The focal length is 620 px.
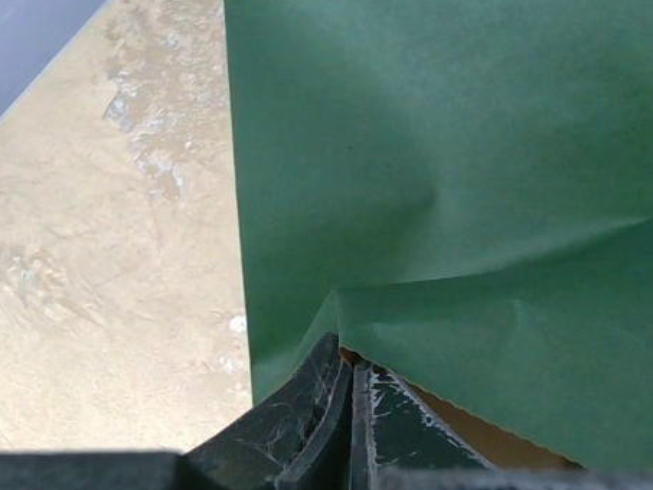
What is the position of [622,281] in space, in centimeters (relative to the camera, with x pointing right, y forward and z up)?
(8.4, 16.9, -1.1)

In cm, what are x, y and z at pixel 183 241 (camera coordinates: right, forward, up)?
(-6.5, 29.5, 0.2)

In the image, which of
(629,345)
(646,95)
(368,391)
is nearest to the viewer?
(368,391)

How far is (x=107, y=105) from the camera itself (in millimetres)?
332

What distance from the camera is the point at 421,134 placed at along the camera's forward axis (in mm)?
208

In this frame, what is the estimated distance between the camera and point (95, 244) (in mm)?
311

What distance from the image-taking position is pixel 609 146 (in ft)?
0.64

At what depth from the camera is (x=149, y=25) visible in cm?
33.7

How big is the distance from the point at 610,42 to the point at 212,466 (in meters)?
0.19

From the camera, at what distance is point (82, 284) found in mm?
308

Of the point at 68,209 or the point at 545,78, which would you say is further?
the point at 68,209

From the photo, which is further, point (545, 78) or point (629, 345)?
point (545, 78)

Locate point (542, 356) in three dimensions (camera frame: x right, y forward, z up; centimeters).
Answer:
(5.7, 15.8, -2.9)

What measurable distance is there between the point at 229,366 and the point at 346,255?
3.58 inches

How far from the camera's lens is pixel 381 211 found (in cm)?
20.8

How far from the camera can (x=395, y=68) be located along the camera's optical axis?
8.38 inches

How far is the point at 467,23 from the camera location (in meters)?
0.21

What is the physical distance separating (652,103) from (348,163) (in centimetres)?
10.1

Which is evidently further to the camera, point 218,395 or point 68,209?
point 68,209

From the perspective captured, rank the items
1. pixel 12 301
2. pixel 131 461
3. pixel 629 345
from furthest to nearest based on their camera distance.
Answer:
pixel 12 301 → pixel 629 345 → pixel 131 461

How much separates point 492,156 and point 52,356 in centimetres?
22.4

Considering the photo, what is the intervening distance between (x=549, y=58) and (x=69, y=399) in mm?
250

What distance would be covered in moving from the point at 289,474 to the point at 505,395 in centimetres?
10.0
